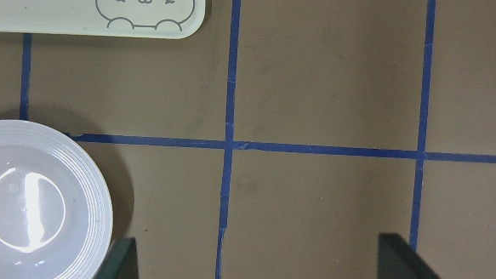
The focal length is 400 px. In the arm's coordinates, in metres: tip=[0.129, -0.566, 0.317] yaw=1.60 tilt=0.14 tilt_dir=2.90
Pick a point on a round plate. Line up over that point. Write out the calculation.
Round plate: at (31, 206)
Where the gripper would land: (227, 155)
Gap right in the picture ≈ -0.235 m
Gap up in the picture ≈ -0.054 m
Picture right, in the arm's axes = (cos(yaw), sin(yaw)) = (cos(1.60), sin(1.60)) = (-0.029, 1.000)
Picture up, in the arm's axes = (-sin(yaw), cos(yaw)) = (-1.000, -0.029)
Move = gap right × picture right + gap up × picture up = -0.235 × (-0.029, 1.000) + (-0.054) × (-1.000, -0.029) = (0.061, -0.233) m
Target = tip + move = (0.129, -0.566) + (0.061, -0.233) = (0.190, -0.799) m
Distance to move = √(0.061² + (-0.233)²) = 0.241 m
Already lined up (within 0.02 m)? 0.241 ≥ 0.02, so no
